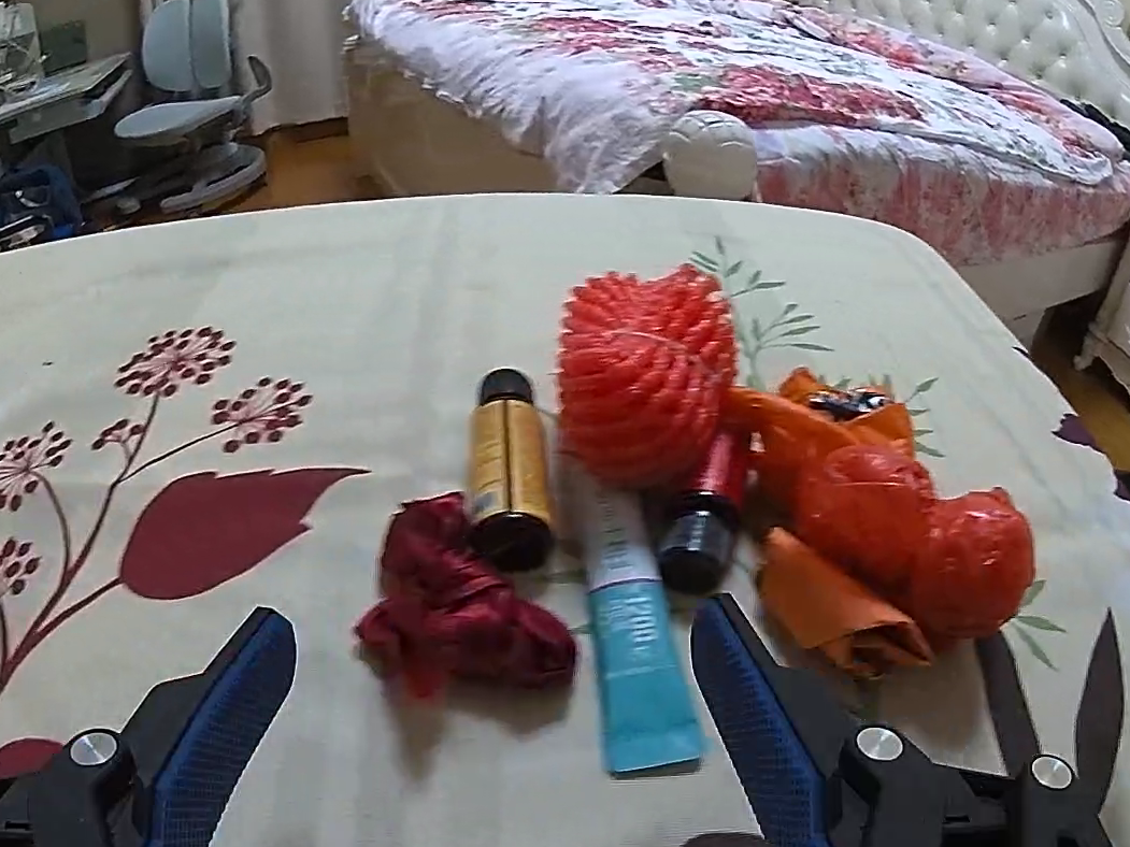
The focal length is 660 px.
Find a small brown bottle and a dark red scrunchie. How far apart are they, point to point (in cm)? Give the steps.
Small brown bottle: pixel (509, 446), depth: about 19.1 cm
Dark red scrunchie: pixel (448, 616), depth: about 15.2 cm
Gap across the image: about 4.3 cm
Depth gap = 19.1 - 15.2 = 3.9 cm
Straight-line distance = sqrt(gap across the image^2 + depth gap^2) = sqrt(4.3^2 + 3.9^2) = 5.8 cm
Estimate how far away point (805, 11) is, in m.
1.611
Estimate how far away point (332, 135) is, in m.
2.579
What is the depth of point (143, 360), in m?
0.274
